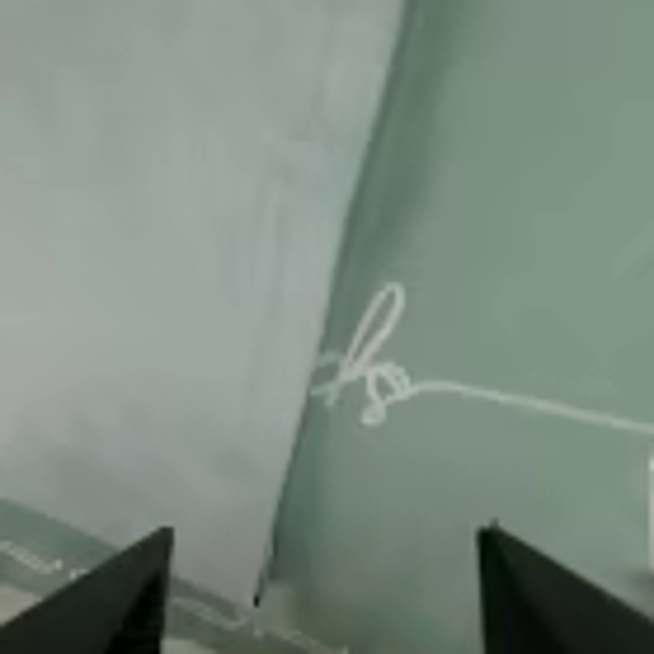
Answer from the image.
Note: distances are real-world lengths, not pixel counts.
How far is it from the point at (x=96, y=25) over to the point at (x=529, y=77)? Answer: Roughly 4 in
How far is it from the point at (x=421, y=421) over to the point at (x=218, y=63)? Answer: Roughly 4 in
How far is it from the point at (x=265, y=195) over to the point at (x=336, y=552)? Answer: Roughly 5 in
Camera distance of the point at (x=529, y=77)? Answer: Roughly 9 in
